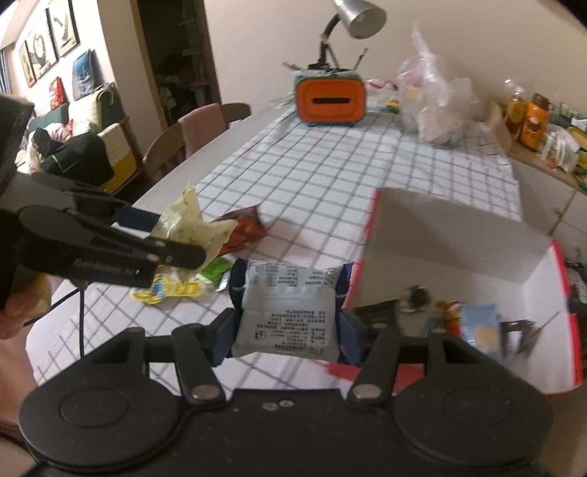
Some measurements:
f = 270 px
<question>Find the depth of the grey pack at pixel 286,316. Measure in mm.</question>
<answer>134 mm</answer>
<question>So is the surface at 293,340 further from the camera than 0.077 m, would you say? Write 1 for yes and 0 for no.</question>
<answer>1</answer>
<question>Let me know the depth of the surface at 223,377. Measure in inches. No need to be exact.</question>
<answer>11 in</answer>
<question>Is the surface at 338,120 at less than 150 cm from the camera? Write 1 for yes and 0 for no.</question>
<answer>1</answer>
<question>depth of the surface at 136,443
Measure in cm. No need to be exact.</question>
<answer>4 cm</answer>
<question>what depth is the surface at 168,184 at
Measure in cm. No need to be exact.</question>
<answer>58 cm</answer>
